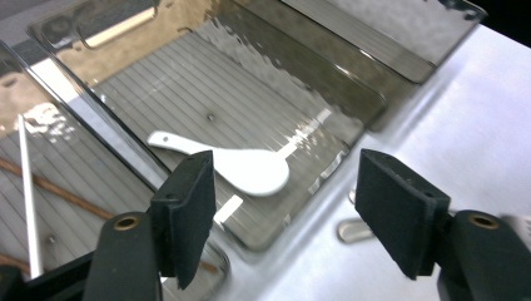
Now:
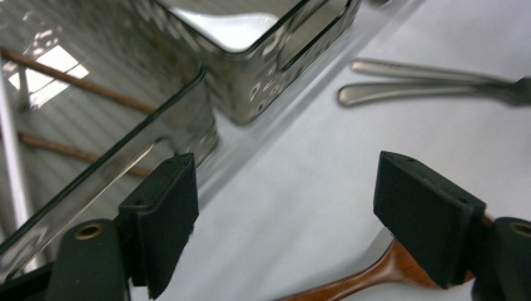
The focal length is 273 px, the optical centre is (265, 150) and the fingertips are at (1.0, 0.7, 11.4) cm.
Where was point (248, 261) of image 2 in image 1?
out of view
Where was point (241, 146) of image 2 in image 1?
[249, 284]
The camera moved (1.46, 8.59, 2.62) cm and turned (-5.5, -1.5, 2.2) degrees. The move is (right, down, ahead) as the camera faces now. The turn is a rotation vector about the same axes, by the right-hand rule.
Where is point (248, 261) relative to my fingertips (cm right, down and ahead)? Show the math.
In image 1: out of view, so can't triangulate
Estimated depth ≈ 16.3 cm
Right of the camera = (x − centre x) × depth ÷ focal length = (248 − 265) × 16.3 ÷ 273 = -1.0 cm
Down from the camera = (y − centre y) × depth ÷ focal length = (261 − 150) × 16.3 ÷ 273 = 6.6 cm
Offset = (right, down, depth) − fingertips = (-1.0, 6.6, 16.3) − (1.0, 0.7, 11.4) = (-2.0, 5.9, 4.9) cm
Between the fingers? no
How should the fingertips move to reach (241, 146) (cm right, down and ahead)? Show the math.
In image 1: (249, 284)
Lens distortion: small
With the camera's turn undone = (249, 284) rotated by (5.5, 1.5, -2.2) degrees = (261, 253)
Shift in y = 253 − 146 = 107 px
Pixels from centre = 253 − 150 = 103 px
Depth = (focal length × move down − pixels from centre × move ahead) ÷ shift = (273 × 8.59 − 103 × 2.62) ÷ 107 = (2345.07 − 269.86) ÷ 107 = 2075.21 ÷ 107 = 19.4 cm
Right of the camera = (x − centre x) × depth ÷ focal length = (241 − 265) × 19.4 ÷ 273 = -1.7 cm
Down from the camera = (y − centre y) × depth ÷ focal length = (146 − 150) × 19.4 ÷ 273 = -0.3 cm
Offset = (right, down, depth) − fingertips = (-1.7, -0.3, 19.4) − (1.0, 0.7, 11.4) = (-2.7, -1.0, 8.0) cm
Between the fingers? no
